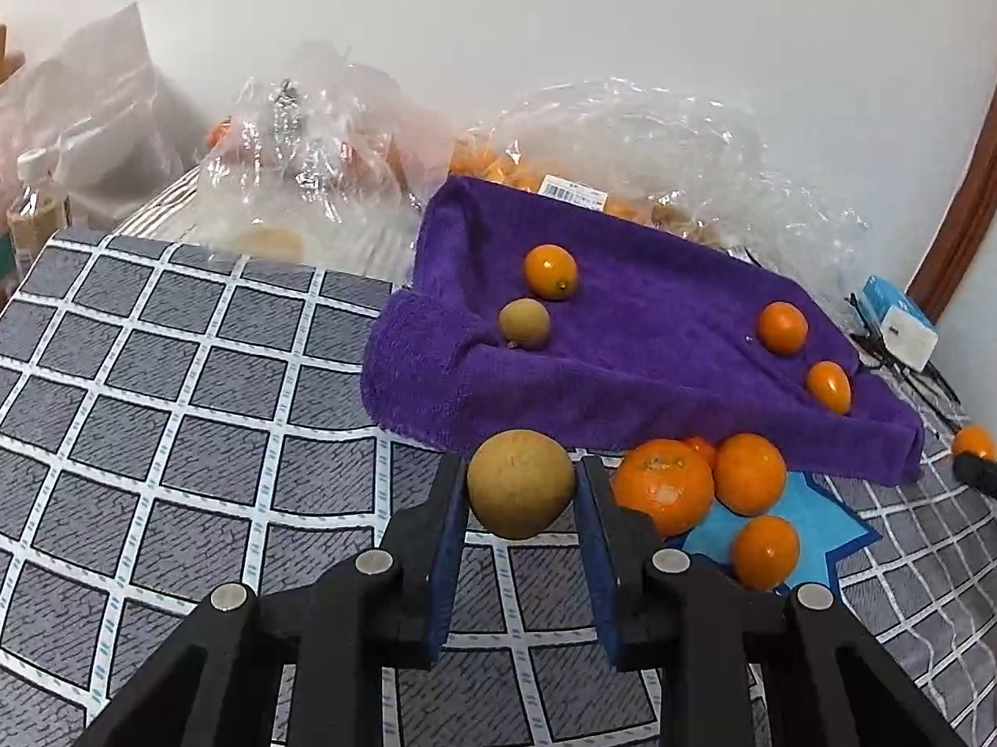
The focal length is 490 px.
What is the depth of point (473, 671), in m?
0.118
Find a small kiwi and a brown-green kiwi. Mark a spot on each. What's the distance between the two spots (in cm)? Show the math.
Small kiwi: at (524, 323), depth ≈ 23.6 cm
Brown-green kiwi: at (520, 481), depth ≈ 10.6 cm
Gap in the image plane ≈ 4.2 cm
Depth gap = 23.6 − 10.6 = 13.0 cm
Total distance = √(gap in the image plane² + depth gap²) = √(4.2² + 13.0²) = 13.7 cm
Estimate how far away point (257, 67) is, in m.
0.395
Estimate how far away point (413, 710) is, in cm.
10.2
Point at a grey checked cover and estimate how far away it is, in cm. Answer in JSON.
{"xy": [133, 429], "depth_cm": 13.7}
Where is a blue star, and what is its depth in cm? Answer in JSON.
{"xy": [811, 521], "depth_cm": 21.1}
